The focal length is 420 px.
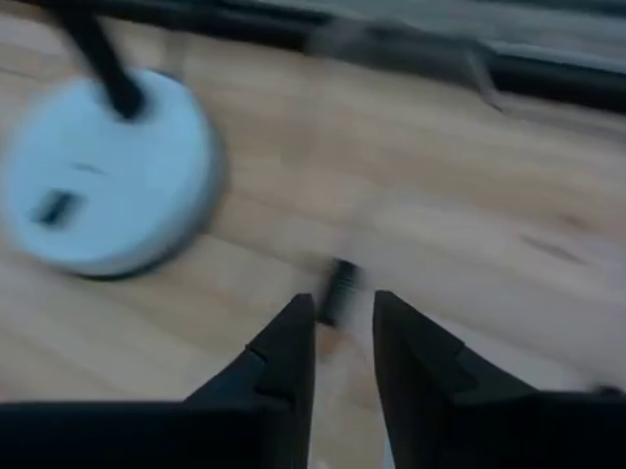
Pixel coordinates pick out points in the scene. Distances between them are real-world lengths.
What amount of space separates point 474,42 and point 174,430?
251 mm

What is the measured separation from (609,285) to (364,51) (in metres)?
0.176

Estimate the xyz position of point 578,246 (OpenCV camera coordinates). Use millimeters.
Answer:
(124, 6, 203)

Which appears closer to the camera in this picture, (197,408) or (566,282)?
(197,408)

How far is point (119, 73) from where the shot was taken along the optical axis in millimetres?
205

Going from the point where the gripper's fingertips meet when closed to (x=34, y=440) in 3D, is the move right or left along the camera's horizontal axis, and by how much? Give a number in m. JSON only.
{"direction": "left", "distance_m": 0.030}

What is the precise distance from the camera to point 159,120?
0.747ft

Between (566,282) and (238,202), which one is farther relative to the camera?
(238,202)

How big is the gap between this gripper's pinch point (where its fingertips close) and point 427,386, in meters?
0.045

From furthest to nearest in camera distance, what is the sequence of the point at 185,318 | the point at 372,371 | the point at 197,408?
1. the point at 185,318
2. the point at 372,371
3. the point at 197,408

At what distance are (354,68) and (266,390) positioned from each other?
0.769ft

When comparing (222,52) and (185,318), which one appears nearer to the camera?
(185,318)

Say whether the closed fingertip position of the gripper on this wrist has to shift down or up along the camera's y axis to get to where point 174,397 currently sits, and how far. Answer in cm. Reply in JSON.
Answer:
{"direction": "down", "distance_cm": 6.1}

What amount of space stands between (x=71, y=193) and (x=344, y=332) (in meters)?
0.159

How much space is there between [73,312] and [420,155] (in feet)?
0.683

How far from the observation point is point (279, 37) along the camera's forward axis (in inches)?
10.28

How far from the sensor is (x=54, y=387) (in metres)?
0.215

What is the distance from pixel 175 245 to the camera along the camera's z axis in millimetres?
233

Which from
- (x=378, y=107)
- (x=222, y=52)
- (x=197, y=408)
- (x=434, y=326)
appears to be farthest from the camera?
(x=222, y=52)

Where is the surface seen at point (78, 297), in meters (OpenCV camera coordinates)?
(-0.131, 0.035, 0.231)

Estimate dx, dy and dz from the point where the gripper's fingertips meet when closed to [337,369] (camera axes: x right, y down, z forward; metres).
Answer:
(0.006, 0.044, 0.090)

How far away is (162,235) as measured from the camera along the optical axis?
210 millimetres

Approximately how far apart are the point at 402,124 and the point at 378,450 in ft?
0.544

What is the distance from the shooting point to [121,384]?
0.690 feet

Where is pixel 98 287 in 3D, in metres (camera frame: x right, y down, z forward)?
(-0.120, 0.030, 0.231)

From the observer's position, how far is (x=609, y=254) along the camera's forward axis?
20.0 cm

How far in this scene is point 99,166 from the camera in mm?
222
